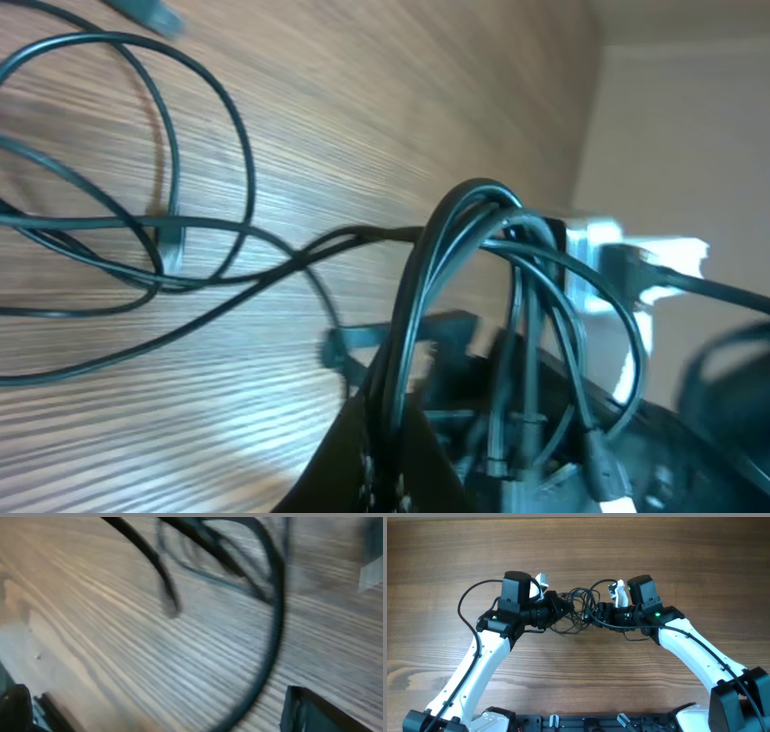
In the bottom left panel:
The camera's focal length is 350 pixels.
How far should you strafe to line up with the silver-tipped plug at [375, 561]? From here, 10.0 cm right.
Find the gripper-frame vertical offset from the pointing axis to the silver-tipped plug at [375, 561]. Offset is 0.8 cm up.
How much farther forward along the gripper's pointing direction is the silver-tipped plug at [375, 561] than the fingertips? 8.2 cm ahead.
